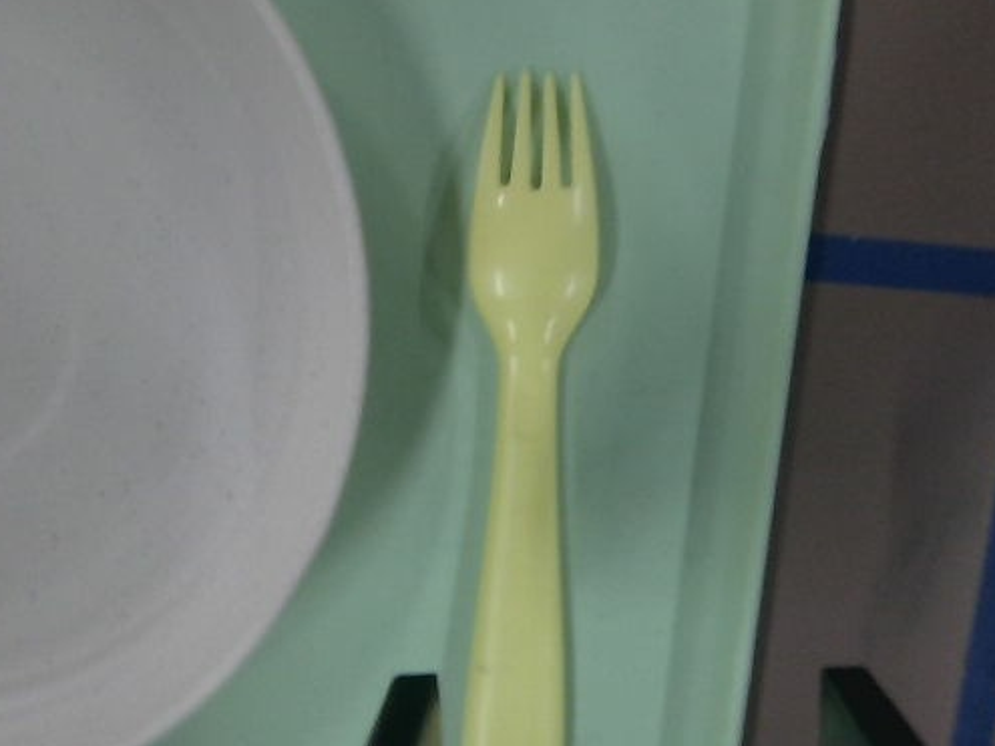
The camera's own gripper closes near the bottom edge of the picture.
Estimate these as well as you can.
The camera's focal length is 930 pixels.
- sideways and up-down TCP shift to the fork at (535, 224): 0.017 metres left / 0.085 metres up.
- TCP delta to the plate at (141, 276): 0.096 metres left / 0.075 metres up / 0.034 metres forward.
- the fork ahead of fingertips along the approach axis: 0.034 metres.
